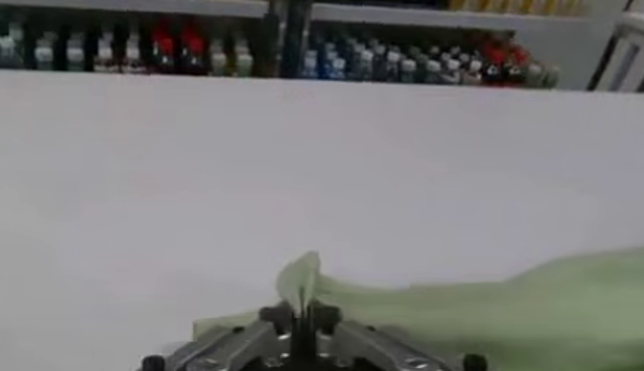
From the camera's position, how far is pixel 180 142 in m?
0.433

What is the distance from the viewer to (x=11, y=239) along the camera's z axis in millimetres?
295

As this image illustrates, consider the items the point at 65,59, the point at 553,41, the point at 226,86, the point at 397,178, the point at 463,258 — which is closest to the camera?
the point at 463,258

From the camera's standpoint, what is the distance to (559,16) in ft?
4.952

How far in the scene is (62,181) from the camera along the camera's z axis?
1.162ft

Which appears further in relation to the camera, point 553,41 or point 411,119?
point 553,41

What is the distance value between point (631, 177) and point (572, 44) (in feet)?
4.168

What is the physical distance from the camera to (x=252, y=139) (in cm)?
46.2

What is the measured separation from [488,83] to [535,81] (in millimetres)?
167

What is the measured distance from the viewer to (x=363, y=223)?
0.387 metres

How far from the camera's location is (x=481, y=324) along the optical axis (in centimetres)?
29.2

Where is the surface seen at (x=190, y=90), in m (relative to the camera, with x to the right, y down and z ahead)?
(-0.145, -0.104, 0.525)

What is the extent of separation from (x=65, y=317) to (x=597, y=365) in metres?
0.306

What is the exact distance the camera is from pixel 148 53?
4.068 feet

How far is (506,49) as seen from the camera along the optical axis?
5.284 feet

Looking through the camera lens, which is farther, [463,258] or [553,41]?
[553,41]

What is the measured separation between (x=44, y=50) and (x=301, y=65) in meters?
0.637

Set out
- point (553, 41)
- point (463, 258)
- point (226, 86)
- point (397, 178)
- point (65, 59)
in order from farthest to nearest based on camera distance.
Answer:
1. point (553, 41)
2. point (65, 59)
3. point (226, 86)
4. point (397, 178)
5. point (463, 258)

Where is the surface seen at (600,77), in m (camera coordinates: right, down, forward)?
(0.836, -0.327, 1.573)

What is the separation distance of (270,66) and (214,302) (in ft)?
3.406

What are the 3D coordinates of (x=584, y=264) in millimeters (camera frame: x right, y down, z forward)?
(189, 57, 373)

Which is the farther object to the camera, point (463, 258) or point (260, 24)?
point (260, 24)

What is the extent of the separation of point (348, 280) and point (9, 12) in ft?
4.505
